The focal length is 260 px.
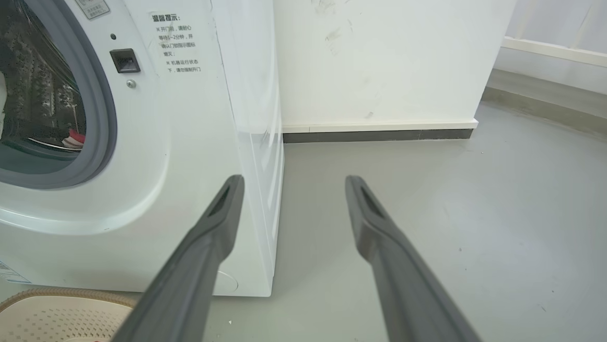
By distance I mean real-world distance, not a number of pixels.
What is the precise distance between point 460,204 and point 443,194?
5.1cm

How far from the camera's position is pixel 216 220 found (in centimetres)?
8.4

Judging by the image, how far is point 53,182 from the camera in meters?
0.337

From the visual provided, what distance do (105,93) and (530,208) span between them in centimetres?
97.9

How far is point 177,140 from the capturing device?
271mm

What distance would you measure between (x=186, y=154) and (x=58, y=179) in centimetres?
22.1

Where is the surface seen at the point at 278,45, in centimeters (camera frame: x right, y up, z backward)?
(-7.8, 38.7, -78.1)

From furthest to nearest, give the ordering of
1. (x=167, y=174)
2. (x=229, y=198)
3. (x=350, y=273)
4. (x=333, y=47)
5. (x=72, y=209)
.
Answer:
(x=333, y=47) → (x=350, y=273) → (x=72, y=209) → (x=167, y=174) → (x=229, y=198)

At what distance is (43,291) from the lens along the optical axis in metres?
0.390

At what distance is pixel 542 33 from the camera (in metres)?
1.126

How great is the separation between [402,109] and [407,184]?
27.0 cm

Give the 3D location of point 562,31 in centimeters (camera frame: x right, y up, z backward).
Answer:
(111.5, 59.9, -107.9)

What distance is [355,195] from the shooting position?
99 millimetres

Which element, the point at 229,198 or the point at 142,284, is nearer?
the point at 229,198

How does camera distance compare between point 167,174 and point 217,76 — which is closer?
point 217,76

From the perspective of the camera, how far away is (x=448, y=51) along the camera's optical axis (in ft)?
2.569

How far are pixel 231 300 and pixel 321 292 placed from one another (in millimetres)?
192

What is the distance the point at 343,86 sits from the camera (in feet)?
2.803

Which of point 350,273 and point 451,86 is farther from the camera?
point 451,86

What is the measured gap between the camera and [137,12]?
0.631 feet

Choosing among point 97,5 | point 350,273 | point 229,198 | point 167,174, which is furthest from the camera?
point 350,273

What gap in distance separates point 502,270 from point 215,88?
70.4cm

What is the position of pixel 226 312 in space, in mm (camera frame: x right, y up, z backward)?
(-157, -291, -517)
